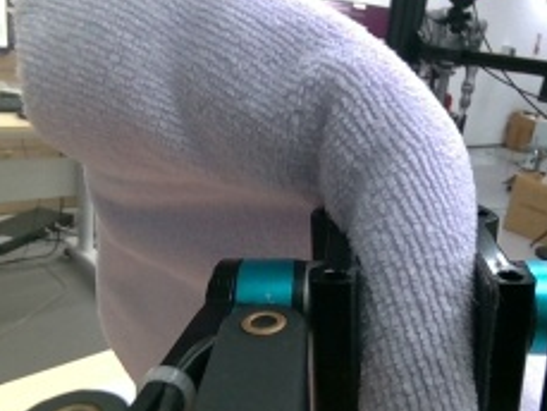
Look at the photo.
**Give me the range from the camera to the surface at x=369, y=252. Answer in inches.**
About 3 in.

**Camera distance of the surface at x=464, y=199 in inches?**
About 3 in.

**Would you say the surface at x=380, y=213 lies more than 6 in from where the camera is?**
No.

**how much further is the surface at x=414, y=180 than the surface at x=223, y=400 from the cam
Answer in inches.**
About 1 in.

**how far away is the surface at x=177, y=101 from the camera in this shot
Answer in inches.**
About 4 in.

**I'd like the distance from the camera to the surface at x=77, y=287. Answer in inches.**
About 77 in.

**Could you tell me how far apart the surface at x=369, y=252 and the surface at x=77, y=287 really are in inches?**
About 79 in.

